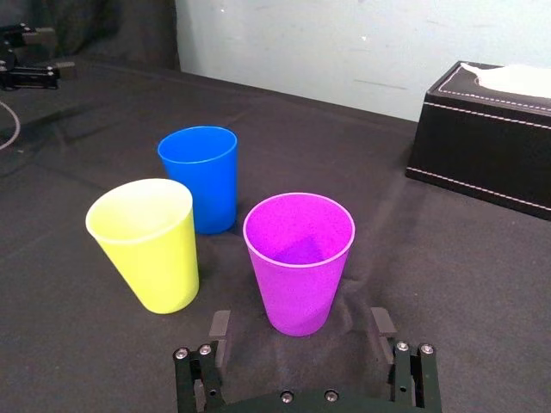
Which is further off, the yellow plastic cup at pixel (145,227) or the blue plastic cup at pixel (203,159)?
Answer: The blue plastic cup.
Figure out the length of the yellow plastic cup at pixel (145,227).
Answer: Roughly 93 mm.
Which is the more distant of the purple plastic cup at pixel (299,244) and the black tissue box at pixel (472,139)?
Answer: The black tissue box.
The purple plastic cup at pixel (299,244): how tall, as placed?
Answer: Roughly 83 mm.
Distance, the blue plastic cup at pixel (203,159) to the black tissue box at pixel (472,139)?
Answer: Roughly 252 mm.
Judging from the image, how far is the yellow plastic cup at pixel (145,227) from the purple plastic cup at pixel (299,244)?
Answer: Roughly 113 mm.
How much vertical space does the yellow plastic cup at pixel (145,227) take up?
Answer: Roughly 82 mm.
